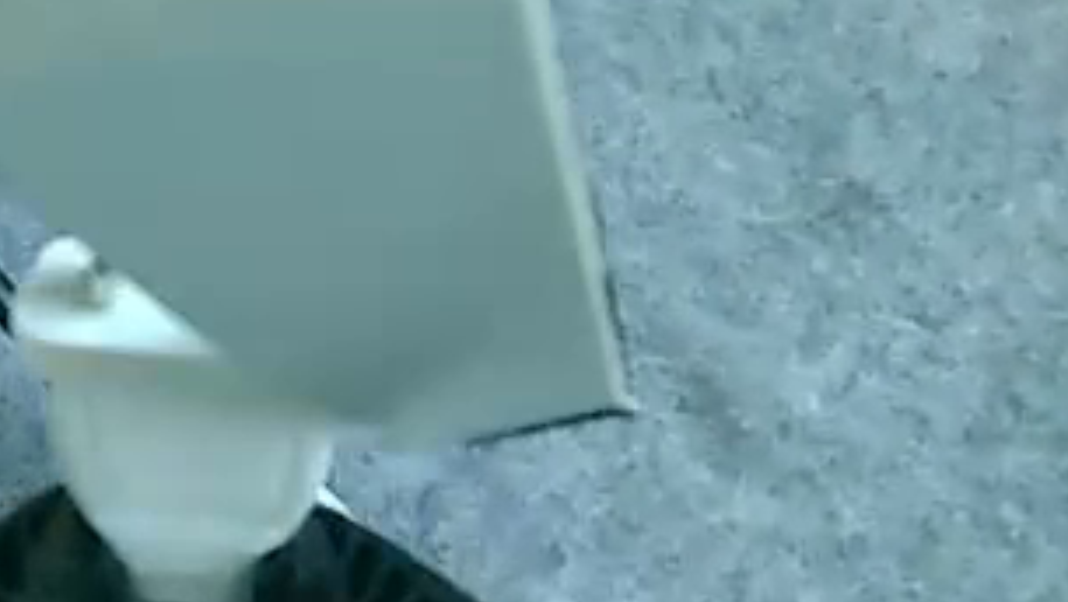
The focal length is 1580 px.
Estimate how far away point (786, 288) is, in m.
0.230
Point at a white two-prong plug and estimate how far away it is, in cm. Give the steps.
Position in the image: (169, 456)
Edges: (81, 513), (331, 443)
Size in the image = sqrt((331 - 81)^2 + (513 - 443)^2) = 260 px
Real size ≈ 1.9 cm
Distance from the camera = focal length * real size / size in the image = 1580 * 1.9 / 260 = 11.5 cm
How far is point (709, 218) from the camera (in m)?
0.234
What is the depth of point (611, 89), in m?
0.244
